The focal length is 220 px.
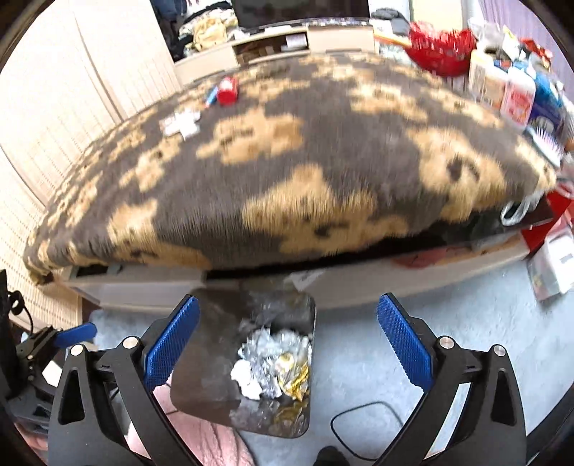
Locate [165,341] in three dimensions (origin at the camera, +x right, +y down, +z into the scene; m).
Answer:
(-0.048, 0.042, 0.071)

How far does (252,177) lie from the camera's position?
17.5cm

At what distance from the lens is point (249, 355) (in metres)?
0.40

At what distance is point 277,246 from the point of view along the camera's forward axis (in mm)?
198

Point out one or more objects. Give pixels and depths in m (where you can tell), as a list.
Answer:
- white wrapper (181, 124): 0.282 m
- black cable (333, 419)
- grey-and-tan fleece blanket (287, 161): 0.176 m
- red basket (440, 47)

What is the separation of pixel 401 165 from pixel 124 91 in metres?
1.05

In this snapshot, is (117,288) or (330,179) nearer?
(330,179)

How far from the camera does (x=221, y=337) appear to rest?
0.42 metres

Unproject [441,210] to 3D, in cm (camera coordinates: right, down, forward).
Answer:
(13.8, -2.3, 15.9)

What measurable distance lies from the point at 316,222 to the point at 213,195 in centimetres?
8.7

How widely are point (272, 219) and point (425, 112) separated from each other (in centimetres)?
22.3

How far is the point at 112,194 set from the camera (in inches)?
8.93

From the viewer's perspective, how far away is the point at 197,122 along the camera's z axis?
279 mm

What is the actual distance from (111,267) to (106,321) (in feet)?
1.38

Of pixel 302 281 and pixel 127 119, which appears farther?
pixel 127 119

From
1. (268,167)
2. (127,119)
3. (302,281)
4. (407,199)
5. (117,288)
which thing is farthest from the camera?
(127,119)

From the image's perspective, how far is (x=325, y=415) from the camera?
1.150 feet

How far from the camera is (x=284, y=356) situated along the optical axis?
0.39m
